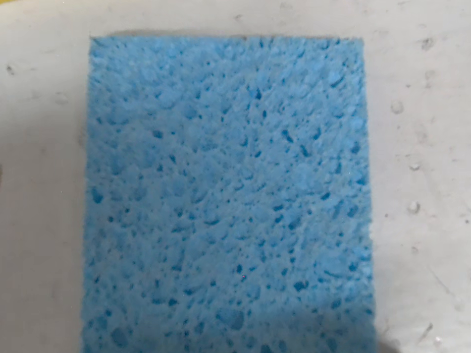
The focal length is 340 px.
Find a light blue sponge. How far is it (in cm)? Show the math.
Location: (225, 216)
Opposite edges: (84, 270), (372, 270)
Apparent size = 372 - 84 = 288 px
Actual size: about 7.7 cm
Distance = focal length * actual size / apparent size = 340 * 7.7 / 288 = 9.1 cm
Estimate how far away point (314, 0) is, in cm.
10.6
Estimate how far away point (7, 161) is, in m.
0.103
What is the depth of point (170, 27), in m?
0.106
